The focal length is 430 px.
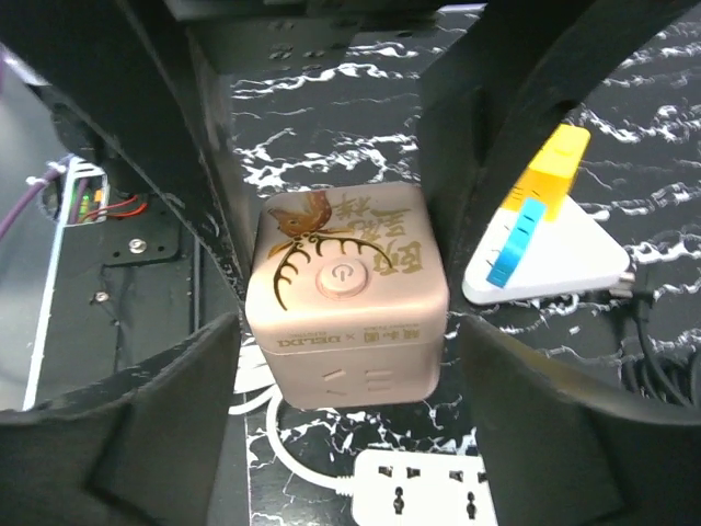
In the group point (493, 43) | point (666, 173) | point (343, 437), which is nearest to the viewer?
point (493, 43)

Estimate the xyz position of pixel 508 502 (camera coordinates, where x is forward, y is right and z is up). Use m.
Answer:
(0.099, 0.036, -0.055)

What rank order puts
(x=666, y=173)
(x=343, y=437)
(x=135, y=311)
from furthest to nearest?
(x=666, y=173) → (x=135, y=311) → (x=343, y=437)

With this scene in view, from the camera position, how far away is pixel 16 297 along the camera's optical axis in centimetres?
37.6

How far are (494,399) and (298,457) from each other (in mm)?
257

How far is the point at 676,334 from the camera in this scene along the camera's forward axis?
0.379 m

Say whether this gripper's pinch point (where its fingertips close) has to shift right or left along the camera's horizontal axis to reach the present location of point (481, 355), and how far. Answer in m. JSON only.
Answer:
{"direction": "right", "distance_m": 0.037}

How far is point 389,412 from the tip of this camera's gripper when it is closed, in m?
0.218

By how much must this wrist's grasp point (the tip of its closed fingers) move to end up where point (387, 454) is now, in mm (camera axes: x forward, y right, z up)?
(155, 25, -113)

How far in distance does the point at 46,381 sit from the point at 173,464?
0.331 metres

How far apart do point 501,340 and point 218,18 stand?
10.2 cm

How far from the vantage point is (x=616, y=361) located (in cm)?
36.6

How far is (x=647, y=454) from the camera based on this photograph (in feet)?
0.171

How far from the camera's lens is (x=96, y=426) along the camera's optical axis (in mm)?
65

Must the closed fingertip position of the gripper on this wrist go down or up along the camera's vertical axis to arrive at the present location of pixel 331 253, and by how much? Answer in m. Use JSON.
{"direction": "up", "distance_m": 0.024}

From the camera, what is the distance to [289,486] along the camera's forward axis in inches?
12.50

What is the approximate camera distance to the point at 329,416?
1.117 ft

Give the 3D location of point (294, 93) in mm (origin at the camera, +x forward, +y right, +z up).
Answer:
(501, -71, 204)

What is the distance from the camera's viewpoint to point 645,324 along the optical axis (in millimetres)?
361

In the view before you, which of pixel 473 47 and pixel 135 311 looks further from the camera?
pixel 135 311

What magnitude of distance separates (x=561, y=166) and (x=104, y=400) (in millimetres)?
351

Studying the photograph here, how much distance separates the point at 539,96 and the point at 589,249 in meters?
0.321

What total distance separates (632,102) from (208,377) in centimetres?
59.0

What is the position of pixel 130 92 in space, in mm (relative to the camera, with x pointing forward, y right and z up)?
(70, -37, 29)

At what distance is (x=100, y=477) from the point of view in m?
0.065

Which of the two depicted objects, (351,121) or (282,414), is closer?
(282,414)

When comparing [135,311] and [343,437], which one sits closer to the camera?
[343,437]
